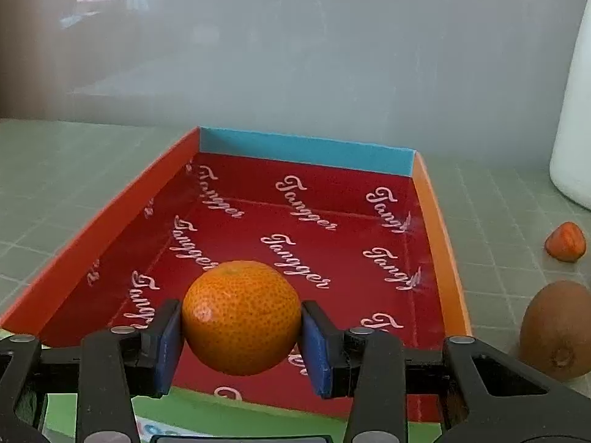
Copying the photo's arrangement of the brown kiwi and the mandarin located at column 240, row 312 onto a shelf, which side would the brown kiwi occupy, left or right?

right

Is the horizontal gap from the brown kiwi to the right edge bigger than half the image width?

no

